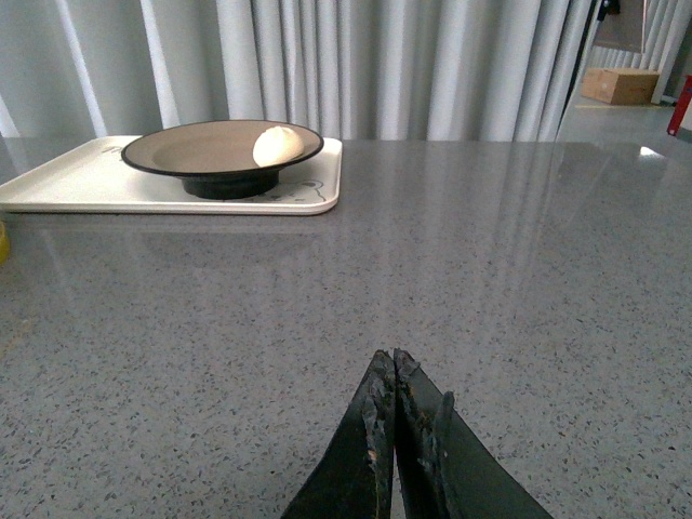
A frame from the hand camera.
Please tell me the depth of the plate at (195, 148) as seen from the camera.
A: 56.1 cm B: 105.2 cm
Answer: A
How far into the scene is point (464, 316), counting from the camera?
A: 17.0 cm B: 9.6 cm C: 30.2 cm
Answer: C
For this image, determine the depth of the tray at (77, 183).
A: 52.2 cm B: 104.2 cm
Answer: A
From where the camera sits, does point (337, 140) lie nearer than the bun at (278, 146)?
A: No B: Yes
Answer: A
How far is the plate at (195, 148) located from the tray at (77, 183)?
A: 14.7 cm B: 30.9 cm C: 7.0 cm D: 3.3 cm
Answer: A
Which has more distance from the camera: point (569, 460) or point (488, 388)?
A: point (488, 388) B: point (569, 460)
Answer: A
